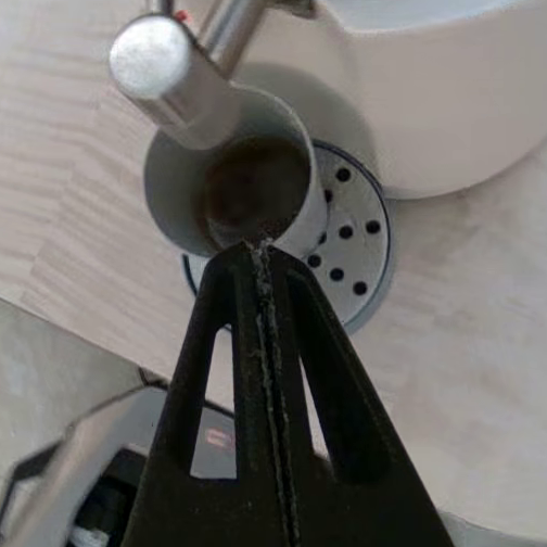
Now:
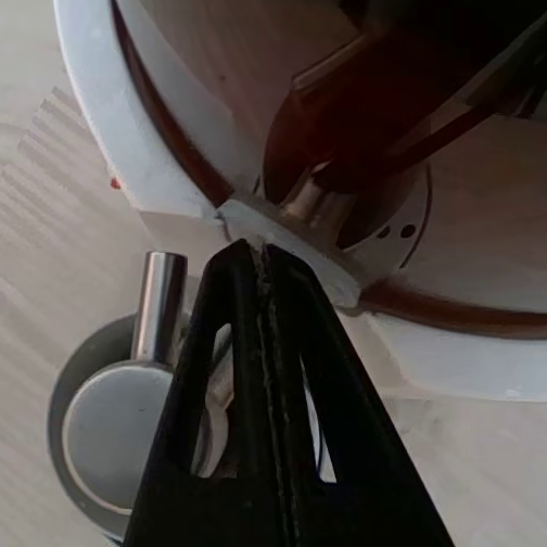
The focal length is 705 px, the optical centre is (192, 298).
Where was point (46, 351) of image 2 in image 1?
hidden
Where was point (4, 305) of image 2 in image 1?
[127, 176]
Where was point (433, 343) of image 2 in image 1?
out of view
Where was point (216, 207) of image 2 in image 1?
out of view
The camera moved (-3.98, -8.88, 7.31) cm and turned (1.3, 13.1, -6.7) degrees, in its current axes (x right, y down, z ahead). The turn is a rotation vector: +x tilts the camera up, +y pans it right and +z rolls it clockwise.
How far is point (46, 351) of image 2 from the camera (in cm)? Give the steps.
In image 1: hidden, so can't triangulate
Depth ≈ 39.1 cm
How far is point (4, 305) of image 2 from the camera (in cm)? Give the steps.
In image 1: (127, 176)
Lens distortion: small
With the camera's turn undone = (127, 176) rotated by (-1.3, -13.1, 6.7) degrees = (-26, 170)
Shift in y = 170 - 305 = -135 px
Pixels from centre = 170 - 298 = -128 px
Depth = (focal length × move down - pixels from centre × move ahead) / shift = (705 × (-8.88) - (-128) × 7.31) / (-135) = (-6260.4 - (-935.68)) / (-135) = -5324.72 / (-135) = 39.4 cm
